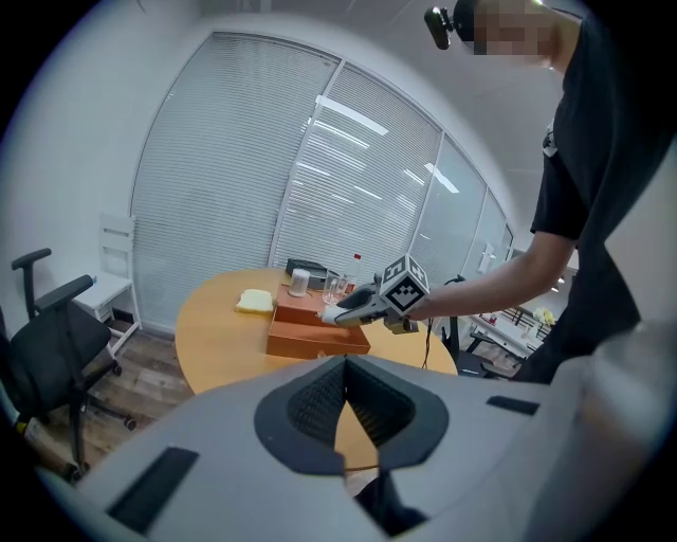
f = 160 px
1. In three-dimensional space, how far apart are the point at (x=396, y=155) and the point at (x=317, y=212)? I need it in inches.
30.9
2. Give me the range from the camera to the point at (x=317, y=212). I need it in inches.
39.8
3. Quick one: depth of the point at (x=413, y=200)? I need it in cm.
122.8
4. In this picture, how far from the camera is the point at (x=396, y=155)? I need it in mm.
1049
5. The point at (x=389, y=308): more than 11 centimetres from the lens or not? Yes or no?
yes
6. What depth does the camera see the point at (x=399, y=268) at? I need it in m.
0.269
